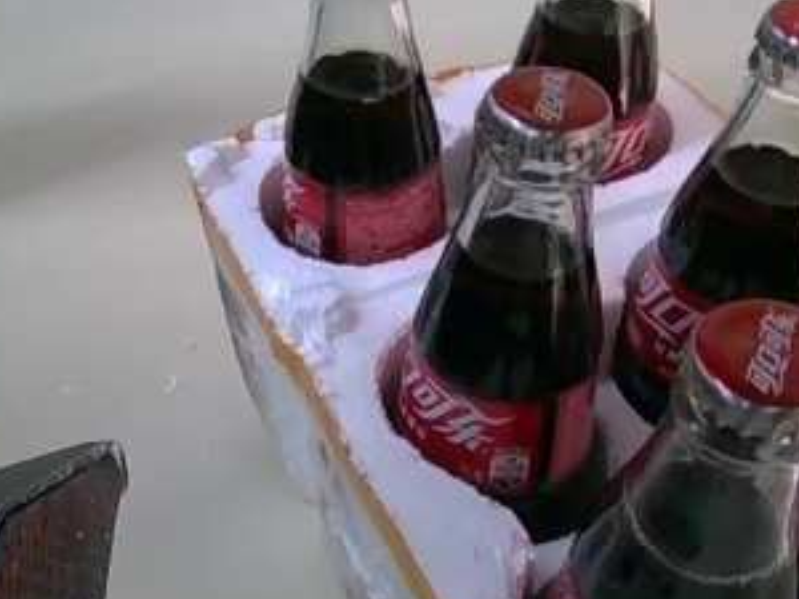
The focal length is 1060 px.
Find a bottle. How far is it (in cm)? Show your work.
Position in the image: (360, 185)
Edges: (296, 82), (424, 82)
Size in pixels = 424 - 296 = 128 px
Actual size: about 3.6 cm
Distance from the camera = focal length * actual size / size in pixels = 1060 * 3.6 / 128 = 29.8 cm
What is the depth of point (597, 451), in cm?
28.3
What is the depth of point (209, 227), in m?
0.330
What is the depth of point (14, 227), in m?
0.479
